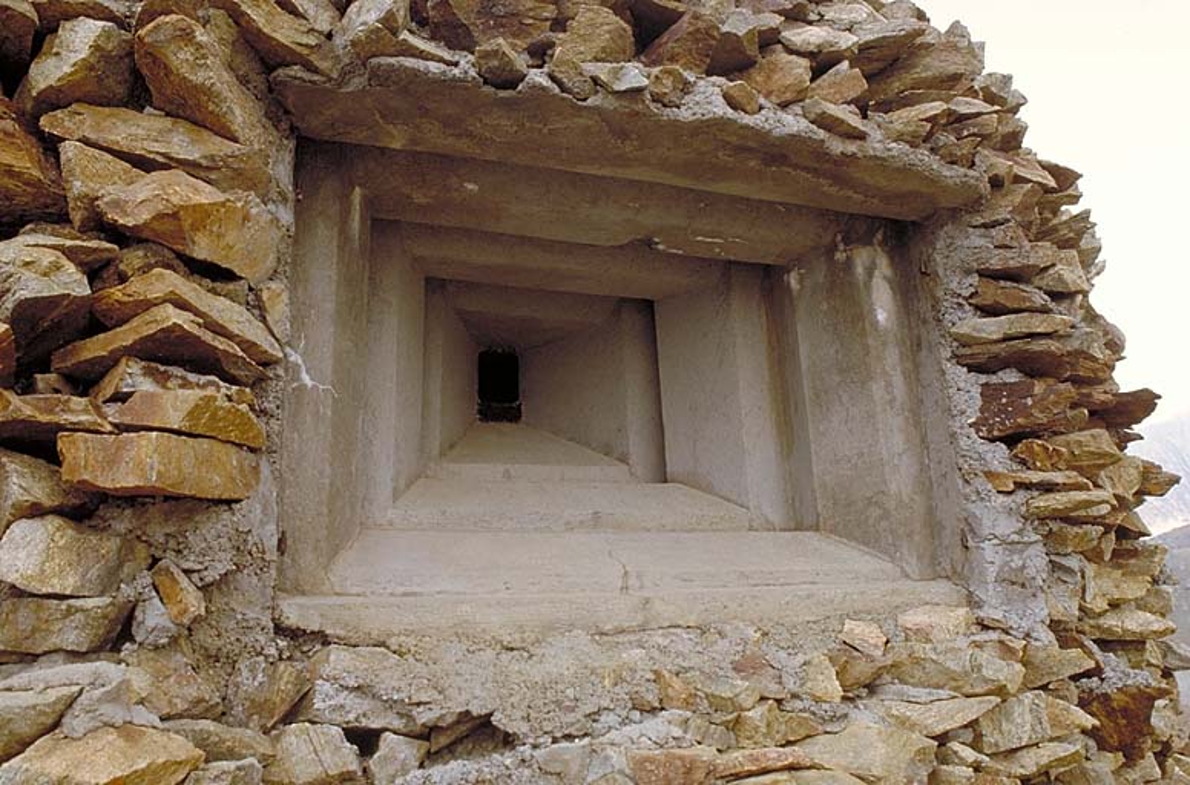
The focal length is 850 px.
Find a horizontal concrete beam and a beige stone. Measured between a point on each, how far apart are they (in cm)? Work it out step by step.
Horizontal concrete beam: pixel (629, 138), depth ≈ 174.6 cm
Beige stone: pixel (158, 147), depth ≈ 141.7 cm
Gap in the image plane ≈ 80.7 cm
Depth gap = 174.6 - 141.7 = 32.9 cm
Total distance = √(gap in the image plane² + depth gap²) = √(80.7² + 32.9²) = 87.1 cm
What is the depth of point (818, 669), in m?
1.705
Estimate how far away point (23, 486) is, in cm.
120.0
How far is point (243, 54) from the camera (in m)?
1.526
